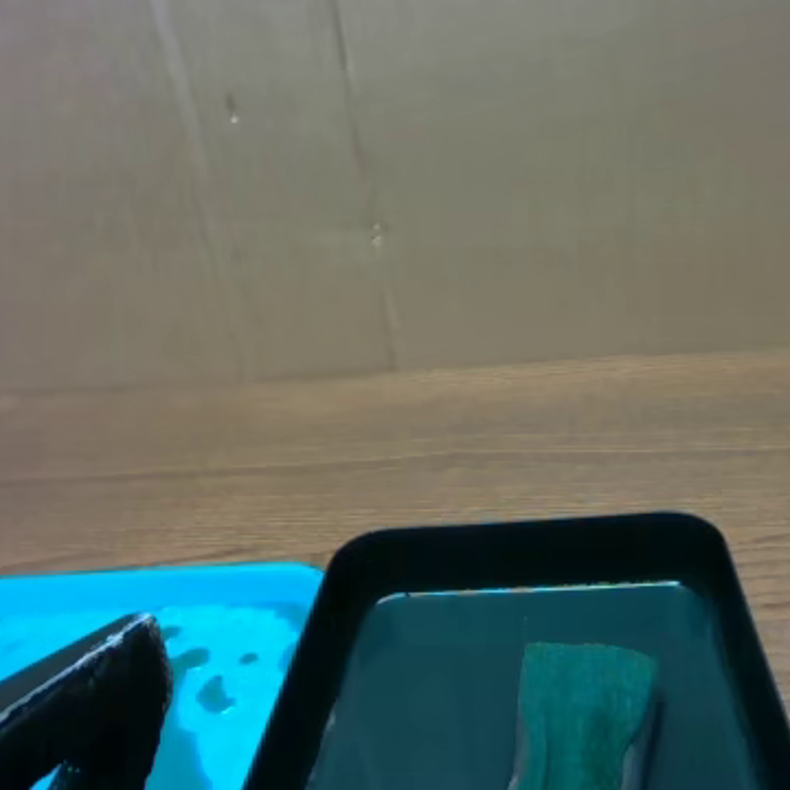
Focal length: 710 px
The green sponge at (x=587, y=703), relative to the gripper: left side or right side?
right
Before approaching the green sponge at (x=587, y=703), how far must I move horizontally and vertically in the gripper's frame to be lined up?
Shift 32 mm right and 158 mm down.
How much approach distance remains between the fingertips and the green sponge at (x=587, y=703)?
133 mm more.
